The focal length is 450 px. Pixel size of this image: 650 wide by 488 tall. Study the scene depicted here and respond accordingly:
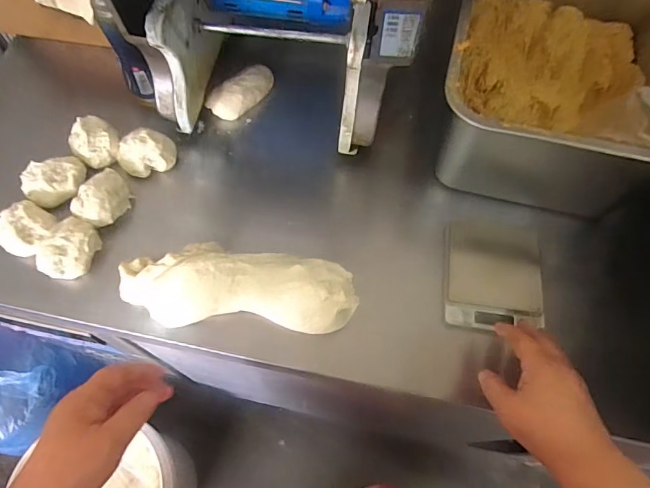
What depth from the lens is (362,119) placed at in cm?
54.3

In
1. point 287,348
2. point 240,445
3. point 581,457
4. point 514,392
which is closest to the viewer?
point 581,457

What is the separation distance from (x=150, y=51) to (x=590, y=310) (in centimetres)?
63.4

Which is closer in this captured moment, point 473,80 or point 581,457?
point 581,457

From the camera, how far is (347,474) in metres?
1.207

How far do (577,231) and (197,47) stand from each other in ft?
1.767

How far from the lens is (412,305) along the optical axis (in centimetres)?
84.3

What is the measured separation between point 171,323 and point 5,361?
2.089 ft

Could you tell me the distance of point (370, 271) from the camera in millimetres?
838

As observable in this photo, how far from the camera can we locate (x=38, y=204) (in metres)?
0.550

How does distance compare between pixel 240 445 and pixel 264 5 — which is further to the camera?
pixel 240 445

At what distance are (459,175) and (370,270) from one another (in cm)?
32.2

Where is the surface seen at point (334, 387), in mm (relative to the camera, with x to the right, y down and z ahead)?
(19, 322, 1005)

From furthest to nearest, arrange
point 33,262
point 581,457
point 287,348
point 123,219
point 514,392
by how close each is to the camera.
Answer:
point 287,348 > point 123,219 > point 33,262 > point 514,392 > point 581,457

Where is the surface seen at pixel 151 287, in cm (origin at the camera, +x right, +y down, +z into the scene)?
(-19.6, 5.0, 48.6)

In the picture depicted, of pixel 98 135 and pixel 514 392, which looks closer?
pixel 514 392

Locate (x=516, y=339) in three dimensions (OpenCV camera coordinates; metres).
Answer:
(0.174, 0.088, 0.426)

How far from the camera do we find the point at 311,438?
3.897 feet

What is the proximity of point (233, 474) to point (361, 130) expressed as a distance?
38.17 inches

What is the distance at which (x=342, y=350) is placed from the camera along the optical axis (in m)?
0.865

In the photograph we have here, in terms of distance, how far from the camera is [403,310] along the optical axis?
2.791 ft

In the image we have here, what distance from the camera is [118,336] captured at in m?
0.660

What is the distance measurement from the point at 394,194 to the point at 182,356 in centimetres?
46.6
